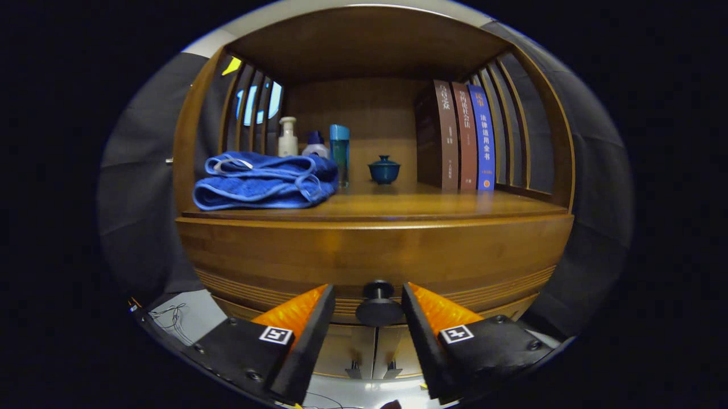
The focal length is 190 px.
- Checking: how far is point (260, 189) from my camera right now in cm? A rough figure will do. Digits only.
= 17
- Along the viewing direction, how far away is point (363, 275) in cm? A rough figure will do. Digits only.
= 15
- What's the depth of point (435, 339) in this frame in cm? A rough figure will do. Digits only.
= 6
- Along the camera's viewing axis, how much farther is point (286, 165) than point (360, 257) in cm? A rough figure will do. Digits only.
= 6
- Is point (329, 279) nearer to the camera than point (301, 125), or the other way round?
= point (329, 279)
